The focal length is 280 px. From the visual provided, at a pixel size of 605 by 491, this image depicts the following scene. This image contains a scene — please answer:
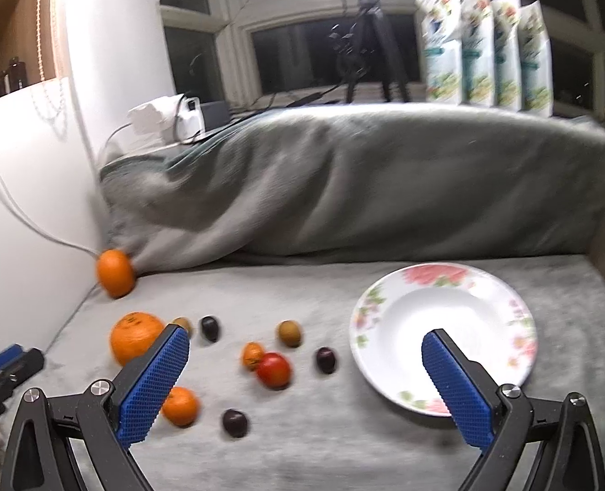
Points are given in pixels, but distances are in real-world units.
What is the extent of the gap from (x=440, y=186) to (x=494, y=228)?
10.1 centimetres

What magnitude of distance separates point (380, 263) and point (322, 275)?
0.077 m

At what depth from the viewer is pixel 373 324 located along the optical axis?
25.4 centimetres

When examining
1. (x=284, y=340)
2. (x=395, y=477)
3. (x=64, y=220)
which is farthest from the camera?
(x=64, y=220)

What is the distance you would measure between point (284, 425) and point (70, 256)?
17.53 inches

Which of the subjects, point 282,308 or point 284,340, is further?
point 282,308

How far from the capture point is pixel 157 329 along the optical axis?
267mm

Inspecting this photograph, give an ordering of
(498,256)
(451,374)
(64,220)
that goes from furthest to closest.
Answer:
1. (64,220)
2. (498,256)
3. (451,374)

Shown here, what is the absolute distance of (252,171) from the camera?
344 millimetres

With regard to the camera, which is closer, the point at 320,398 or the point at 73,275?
the point at 320,398

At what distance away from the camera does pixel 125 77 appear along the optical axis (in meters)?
0.436

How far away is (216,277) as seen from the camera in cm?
38.8

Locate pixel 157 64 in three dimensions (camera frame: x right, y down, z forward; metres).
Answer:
(-0.358, -0.448, 0.518)

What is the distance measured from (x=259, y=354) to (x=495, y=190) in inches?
12.82

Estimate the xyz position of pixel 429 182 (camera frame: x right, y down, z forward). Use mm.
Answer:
(144, -73, 292)

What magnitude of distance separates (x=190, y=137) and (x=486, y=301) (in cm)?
43.0

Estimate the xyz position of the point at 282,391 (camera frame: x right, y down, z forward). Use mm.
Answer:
(-18, 131, 229)

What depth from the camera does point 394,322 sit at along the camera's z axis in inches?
10.40

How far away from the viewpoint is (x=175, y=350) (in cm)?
9.6

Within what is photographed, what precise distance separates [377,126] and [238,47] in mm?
928

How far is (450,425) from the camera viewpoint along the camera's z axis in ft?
0.549

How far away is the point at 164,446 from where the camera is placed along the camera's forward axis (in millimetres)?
181

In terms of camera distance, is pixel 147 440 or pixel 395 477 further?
pixel 147 440
